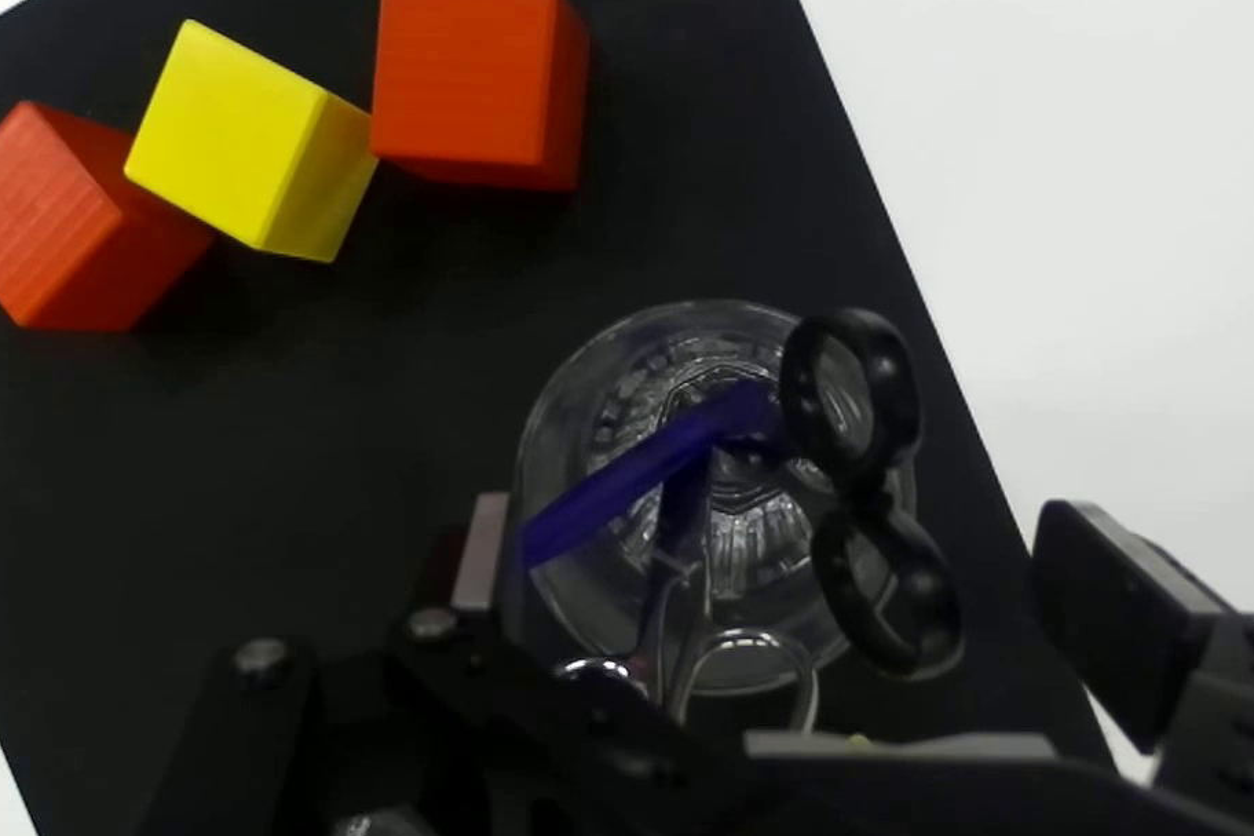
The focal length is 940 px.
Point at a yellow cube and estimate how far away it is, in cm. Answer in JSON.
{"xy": [251, 148], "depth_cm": 26.9}
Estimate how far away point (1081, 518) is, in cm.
14.4
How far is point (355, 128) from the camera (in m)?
0.29
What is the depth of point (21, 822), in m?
0.36
